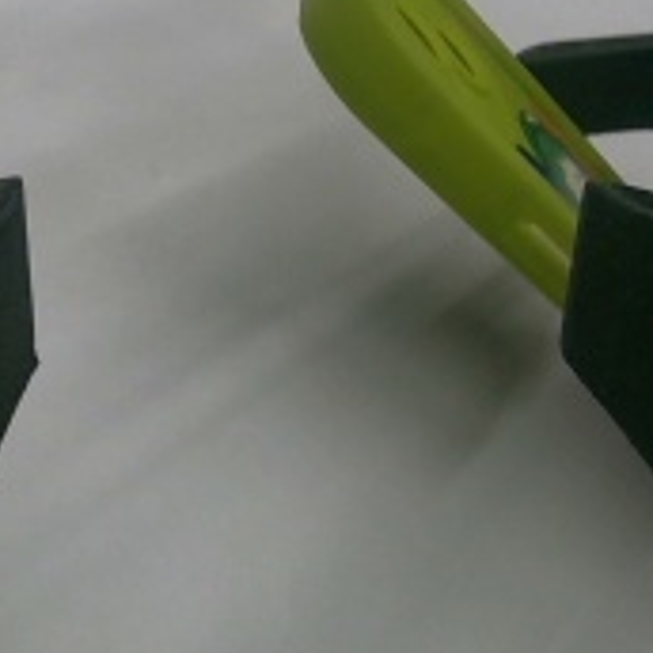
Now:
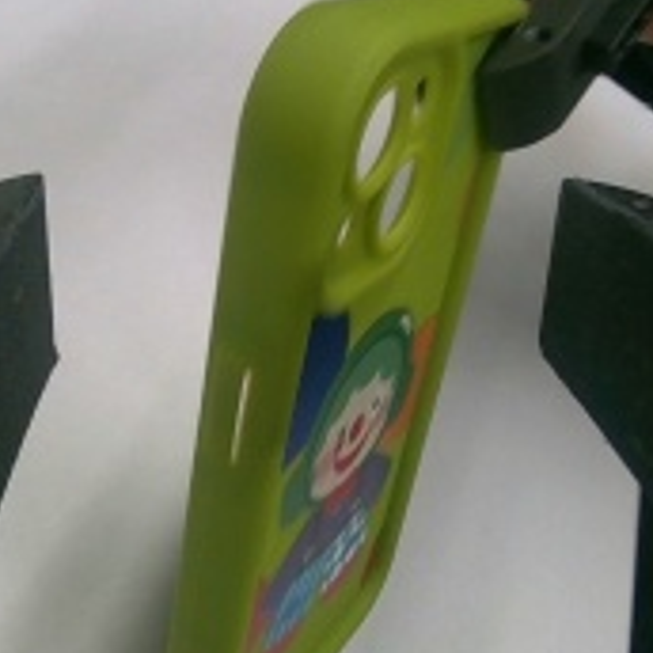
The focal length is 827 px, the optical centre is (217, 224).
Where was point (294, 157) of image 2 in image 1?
moved
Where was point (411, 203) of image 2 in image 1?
moved
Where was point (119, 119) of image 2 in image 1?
hidden
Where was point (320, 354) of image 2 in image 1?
moved
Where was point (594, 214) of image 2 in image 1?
on the gripper
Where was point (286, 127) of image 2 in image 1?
moved
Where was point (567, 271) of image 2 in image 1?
on the gripper
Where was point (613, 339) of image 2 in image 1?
on the gripper
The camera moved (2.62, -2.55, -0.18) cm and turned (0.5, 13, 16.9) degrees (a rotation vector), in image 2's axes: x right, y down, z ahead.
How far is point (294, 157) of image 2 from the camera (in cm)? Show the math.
In image 1: it moved, so can't triangulate
Depth ≈ 10.3 cm
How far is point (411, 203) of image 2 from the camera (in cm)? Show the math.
In image 1: it moved, so can't triangulate
Depth ≈ 13.2 cm
